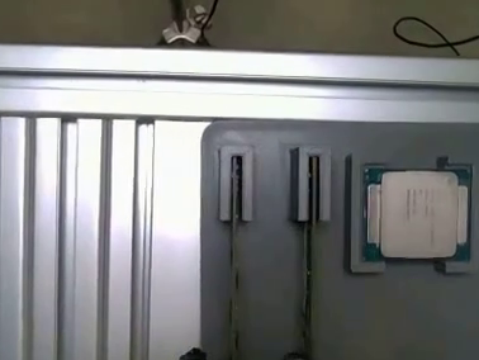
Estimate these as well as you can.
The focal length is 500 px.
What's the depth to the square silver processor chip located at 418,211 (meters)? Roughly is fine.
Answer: Around 0.24m.
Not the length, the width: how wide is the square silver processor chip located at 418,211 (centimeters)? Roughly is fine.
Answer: Around 5cm.
